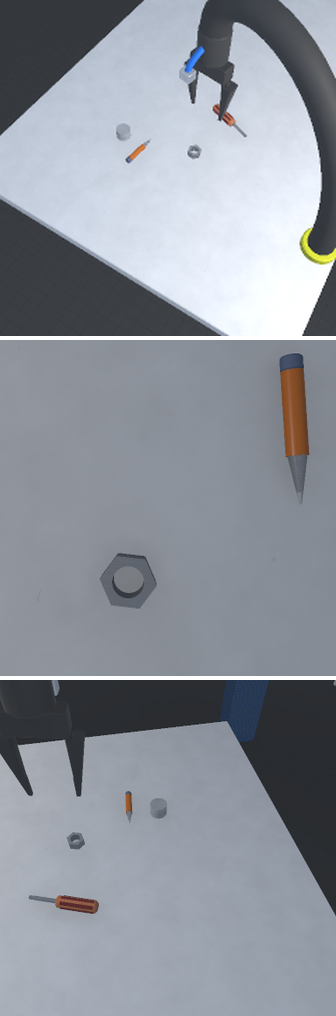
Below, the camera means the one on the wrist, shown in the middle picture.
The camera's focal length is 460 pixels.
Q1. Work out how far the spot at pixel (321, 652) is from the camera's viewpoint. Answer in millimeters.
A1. 318 mm

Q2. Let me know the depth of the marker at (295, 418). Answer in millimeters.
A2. 299 mm

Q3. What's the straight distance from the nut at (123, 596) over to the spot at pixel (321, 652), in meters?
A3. 0.14 m

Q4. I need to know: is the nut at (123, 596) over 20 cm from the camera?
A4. yes

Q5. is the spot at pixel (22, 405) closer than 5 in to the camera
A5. no

